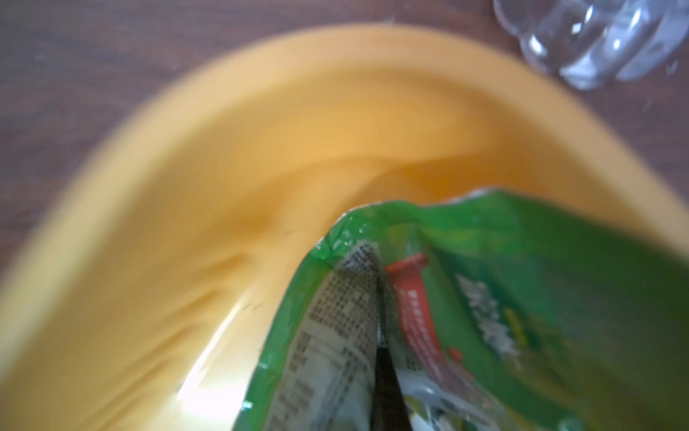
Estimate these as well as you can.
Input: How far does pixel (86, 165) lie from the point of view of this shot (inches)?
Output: 3.6in
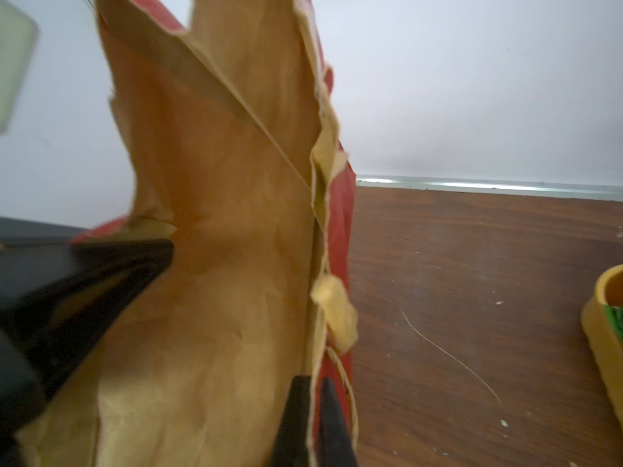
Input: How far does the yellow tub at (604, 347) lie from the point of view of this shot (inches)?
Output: 11.2in
